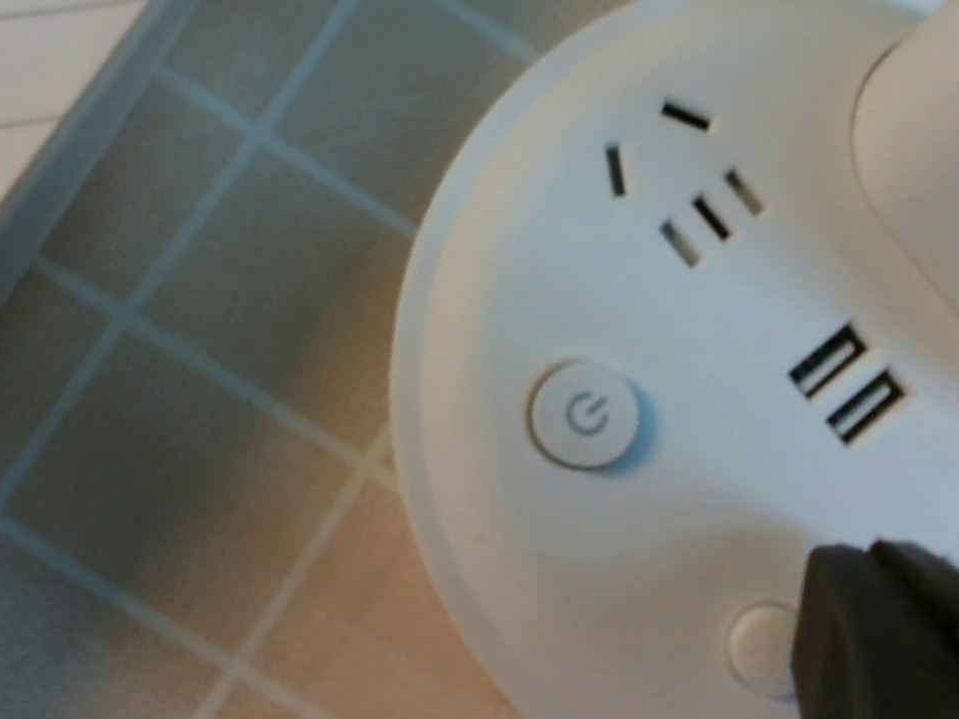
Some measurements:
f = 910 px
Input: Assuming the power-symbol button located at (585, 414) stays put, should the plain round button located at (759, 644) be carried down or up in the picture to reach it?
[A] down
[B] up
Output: B
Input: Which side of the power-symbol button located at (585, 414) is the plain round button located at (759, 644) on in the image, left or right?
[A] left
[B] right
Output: B
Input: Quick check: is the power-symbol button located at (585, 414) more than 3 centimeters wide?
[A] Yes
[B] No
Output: B
